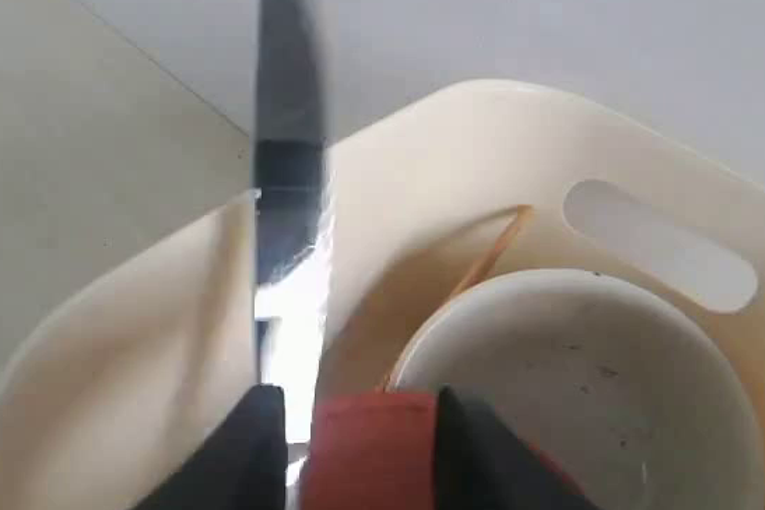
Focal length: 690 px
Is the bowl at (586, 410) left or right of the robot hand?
right
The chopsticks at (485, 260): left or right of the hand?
right
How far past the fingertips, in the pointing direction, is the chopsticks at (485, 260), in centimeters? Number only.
17.4
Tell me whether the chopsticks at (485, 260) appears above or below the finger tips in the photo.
above
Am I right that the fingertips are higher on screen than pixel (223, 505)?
yes
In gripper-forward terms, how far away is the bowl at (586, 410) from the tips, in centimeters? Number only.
13.4
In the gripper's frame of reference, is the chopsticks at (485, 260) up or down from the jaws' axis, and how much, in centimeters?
3.6 down
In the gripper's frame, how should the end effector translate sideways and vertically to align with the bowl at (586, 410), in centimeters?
9.1 right and 8.5 down
